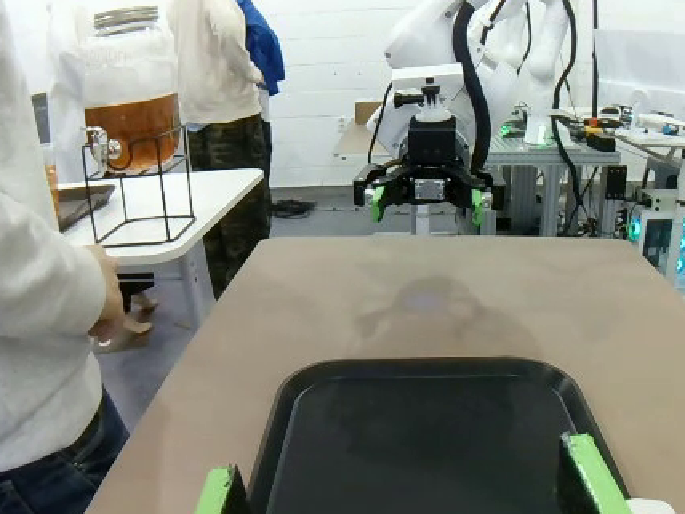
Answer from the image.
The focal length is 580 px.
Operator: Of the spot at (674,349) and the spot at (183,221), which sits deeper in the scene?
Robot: I think the spot at (183,221).
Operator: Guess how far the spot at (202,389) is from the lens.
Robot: 53.2 cm or so.
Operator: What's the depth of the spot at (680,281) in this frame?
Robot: That's 237.7 cm.
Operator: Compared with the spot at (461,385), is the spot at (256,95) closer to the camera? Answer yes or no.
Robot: No
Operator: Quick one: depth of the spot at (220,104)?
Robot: Maybe 214.6 cm.
